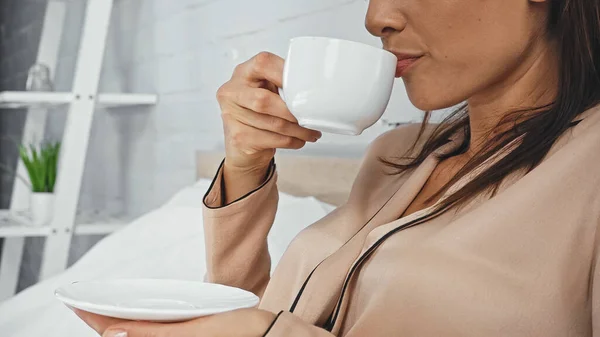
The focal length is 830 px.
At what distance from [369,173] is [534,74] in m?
0.28

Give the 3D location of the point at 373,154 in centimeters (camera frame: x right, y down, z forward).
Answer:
(9, -2, 106)

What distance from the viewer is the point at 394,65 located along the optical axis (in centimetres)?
74

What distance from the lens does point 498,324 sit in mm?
666

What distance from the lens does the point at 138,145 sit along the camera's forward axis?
253cm

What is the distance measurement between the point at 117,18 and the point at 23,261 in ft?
4.81

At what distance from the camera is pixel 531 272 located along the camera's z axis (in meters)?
0.67

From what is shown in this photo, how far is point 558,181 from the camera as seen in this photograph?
2.26 ft

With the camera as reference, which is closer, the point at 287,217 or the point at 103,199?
the point at 287,217

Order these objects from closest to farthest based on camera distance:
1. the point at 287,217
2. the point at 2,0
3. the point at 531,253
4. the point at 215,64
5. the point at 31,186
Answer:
1. the point at 531,253
2. the point at 287,217
3. the point at 215,64
4. the point at 31,186
5. the point at 2,0

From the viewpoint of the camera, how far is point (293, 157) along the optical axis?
1.63 m

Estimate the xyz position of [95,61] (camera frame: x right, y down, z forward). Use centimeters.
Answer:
(-55, -29, 221)

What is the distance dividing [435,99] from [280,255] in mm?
574

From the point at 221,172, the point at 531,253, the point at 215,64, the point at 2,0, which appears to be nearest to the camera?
the point at 531,253

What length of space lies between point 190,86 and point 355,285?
1.43m

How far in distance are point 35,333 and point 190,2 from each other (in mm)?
1107

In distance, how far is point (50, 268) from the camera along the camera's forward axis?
218cm

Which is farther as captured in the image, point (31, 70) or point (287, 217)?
point (31, 70)

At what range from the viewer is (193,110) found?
7.02 feet

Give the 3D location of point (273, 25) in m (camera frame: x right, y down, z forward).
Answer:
(-0.06, -0.31, 1.78)

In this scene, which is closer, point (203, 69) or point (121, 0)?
point (203, 69)

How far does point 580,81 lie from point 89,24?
1.69 m

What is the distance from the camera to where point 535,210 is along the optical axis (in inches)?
27.2
